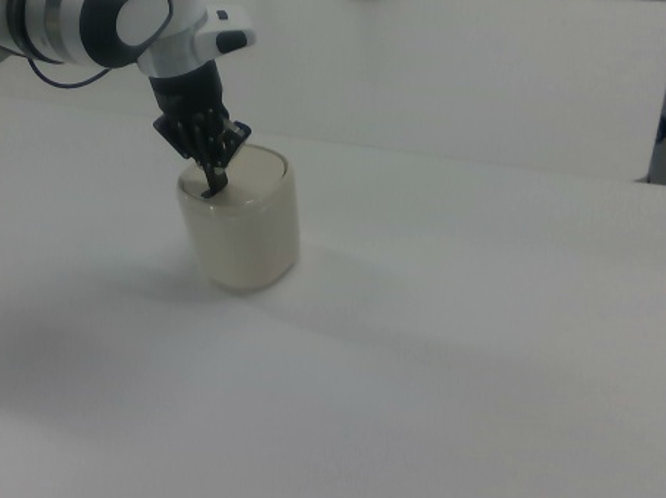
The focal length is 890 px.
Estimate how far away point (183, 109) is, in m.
0.955
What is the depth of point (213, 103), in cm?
96.5
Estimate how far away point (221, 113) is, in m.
0.981
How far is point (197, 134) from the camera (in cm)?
99.1
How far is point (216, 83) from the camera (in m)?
0.964
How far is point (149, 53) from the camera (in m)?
0.910
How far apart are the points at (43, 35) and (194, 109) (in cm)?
19.4
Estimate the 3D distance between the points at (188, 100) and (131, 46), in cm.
14.0
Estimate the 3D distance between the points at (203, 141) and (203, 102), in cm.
5.9
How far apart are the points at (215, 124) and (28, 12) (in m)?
0.243
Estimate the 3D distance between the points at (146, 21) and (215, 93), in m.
0.157
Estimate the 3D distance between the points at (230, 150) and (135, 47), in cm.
20.4
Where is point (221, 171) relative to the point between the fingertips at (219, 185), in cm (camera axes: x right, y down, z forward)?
0.2, -1.7, -2.3
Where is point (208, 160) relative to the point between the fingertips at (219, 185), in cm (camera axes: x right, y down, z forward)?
-1.3, -2.9, -4.1
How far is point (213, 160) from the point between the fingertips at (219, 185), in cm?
5.2
